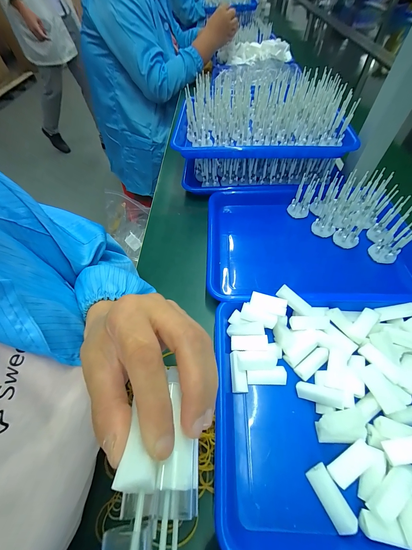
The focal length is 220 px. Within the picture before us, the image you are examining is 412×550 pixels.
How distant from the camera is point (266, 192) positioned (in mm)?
439

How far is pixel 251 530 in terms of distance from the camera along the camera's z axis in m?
0.20

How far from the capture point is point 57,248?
242 mm

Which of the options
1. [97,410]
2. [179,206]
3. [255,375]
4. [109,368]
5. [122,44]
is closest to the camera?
[97,410]

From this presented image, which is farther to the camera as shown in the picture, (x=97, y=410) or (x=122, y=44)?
(x=122, y=44)

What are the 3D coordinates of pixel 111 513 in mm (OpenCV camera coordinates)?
(-92, 232, 216)

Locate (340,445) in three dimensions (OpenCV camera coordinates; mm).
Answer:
(138, 176, 228)

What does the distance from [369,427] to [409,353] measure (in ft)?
0.35

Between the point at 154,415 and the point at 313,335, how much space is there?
243 millimetres

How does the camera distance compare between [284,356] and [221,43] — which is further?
[221,43]

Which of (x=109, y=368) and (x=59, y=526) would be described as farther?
(x=59, y=526)

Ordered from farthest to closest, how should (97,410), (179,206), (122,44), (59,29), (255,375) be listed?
1. (59,29)
2. (122,44)
3. (179,206)
4. (255,375)
5. (97,410)

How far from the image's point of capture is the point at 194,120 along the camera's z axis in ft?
1.40

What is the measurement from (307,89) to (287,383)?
517 mm

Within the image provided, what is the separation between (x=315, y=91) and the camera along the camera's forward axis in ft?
1.38

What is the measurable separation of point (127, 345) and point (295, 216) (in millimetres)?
403

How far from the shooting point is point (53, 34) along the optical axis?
146.3 cm

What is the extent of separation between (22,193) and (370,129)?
0.53 meters

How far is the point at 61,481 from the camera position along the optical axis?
0.16 meters

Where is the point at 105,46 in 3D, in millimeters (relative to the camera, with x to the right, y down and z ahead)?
(-376, -849, 825)

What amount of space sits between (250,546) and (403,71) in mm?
587

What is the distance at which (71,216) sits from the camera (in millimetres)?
296

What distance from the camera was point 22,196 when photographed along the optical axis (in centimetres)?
21.4
